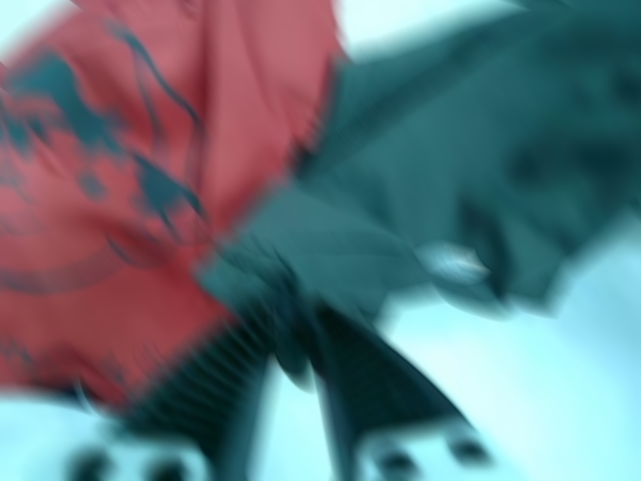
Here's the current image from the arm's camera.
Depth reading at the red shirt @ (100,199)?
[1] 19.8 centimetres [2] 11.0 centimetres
1
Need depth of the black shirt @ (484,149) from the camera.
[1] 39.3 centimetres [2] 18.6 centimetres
2
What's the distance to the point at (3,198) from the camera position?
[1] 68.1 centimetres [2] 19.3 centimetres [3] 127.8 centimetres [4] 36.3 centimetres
2
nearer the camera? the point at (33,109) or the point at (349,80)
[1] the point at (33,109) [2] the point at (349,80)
2
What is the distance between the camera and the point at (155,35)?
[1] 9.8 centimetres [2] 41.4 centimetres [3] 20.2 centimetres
3
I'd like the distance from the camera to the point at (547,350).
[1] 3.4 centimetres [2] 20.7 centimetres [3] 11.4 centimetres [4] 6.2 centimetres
2
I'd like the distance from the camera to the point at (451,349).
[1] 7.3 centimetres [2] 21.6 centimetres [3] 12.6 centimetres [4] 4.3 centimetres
2
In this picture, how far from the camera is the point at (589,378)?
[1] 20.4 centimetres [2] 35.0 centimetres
1
